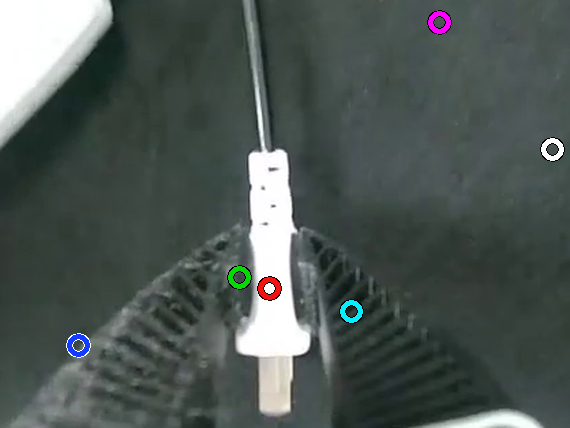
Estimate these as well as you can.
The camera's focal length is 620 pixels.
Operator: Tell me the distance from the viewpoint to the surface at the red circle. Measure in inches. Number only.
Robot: 4.9
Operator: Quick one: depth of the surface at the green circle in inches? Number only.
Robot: 4.5
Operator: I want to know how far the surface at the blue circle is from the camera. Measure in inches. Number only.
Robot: 5.9
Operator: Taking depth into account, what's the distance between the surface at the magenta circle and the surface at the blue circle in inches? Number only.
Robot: 4.4
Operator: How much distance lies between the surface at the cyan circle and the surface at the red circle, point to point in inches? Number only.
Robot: 0.9
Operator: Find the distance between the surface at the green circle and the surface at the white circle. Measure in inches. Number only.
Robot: 3.0
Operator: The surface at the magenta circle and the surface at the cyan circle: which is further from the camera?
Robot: surface at the magenta circle
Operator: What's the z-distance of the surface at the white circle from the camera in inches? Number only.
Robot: 5.4
